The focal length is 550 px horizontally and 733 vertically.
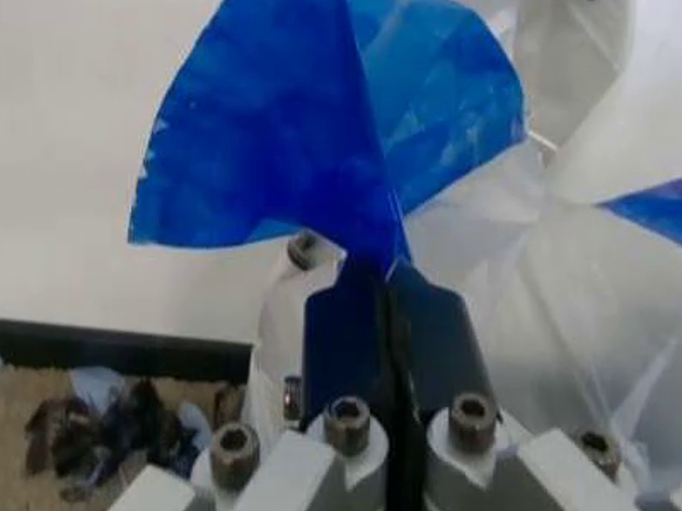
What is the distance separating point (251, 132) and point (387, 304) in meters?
0.05

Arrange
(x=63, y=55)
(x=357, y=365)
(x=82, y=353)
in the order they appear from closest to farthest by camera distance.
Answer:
(x=357, y=365)
(x=63, y=55)
(x=82, y=353)

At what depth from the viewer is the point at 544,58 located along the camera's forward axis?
16.82 inches

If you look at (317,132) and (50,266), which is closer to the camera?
(317,132)

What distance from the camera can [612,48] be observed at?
414mm

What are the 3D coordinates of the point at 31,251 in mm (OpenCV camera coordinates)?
(-272, -3, 479)

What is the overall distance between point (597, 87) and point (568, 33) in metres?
0.04

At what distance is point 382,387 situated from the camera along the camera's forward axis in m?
0.10

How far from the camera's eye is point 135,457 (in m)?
0.54

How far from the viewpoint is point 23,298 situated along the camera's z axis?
20.07 inches

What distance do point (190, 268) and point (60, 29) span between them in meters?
0.19

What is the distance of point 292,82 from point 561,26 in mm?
338

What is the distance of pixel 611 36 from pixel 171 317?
0.43 meters

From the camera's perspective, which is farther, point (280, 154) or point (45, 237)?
point (45, 237)

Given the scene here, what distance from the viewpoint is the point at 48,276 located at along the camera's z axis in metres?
0.50

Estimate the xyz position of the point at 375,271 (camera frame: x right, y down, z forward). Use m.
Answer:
(0.009, 0.003, 0.136)

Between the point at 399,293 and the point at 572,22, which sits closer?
the point at 399,293

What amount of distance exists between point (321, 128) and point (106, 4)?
0.32 m

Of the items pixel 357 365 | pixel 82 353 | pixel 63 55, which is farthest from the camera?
pixel 82 353

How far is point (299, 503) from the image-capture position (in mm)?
72

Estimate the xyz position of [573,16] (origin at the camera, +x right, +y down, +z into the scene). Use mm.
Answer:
(168, -129, 405)

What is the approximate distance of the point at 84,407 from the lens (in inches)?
21.69

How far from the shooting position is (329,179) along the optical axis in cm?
13.9
